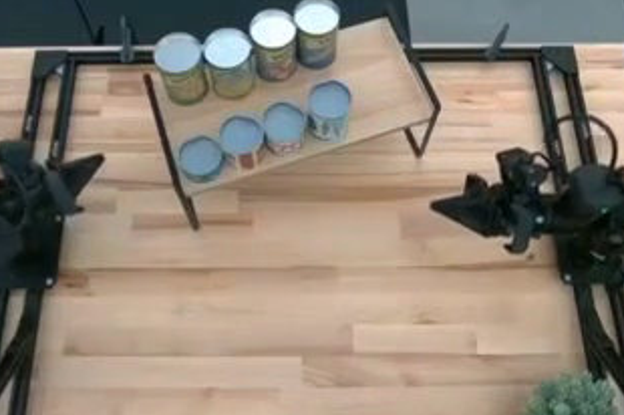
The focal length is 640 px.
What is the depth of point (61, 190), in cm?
81.9
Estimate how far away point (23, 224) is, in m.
0.863
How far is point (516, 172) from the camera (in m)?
0.821
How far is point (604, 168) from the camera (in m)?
0.790
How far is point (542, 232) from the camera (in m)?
0.847
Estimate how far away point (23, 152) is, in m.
0.855
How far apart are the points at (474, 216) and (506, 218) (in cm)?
4.6
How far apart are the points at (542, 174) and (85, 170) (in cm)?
61.9
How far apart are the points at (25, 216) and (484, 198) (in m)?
0.609
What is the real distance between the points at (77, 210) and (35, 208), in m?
0.078
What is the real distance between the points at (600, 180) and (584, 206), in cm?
3.7
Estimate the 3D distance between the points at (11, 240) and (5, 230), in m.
0.015
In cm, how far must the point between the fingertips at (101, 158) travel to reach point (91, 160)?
1.9
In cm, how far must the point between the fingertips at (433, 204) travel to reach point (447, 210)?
2.0
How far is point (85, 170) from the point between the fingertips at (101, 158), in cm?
3.3
